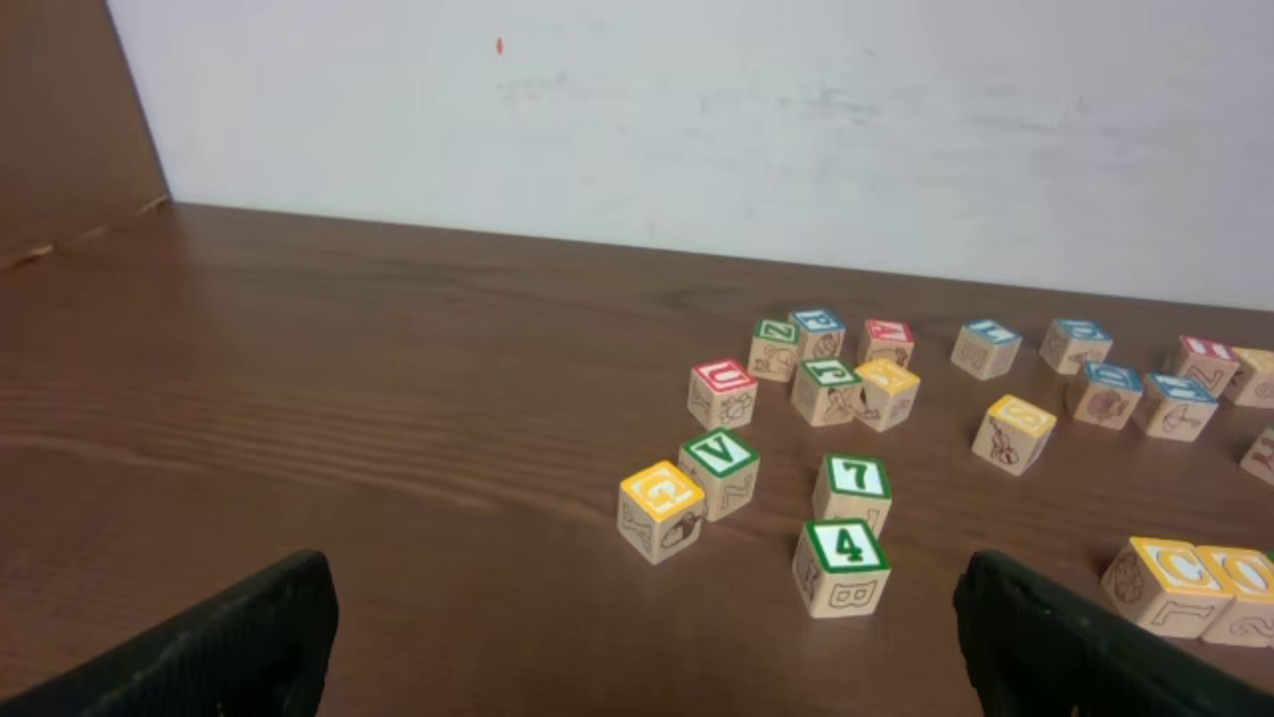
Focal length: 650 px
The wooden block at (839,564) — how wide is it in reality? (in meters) About 0.042 meters
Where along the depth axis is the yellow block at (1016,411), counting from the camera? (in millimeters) About 376 millimeters
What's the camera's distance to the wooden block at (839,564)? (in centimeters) About 27.1 centimeters
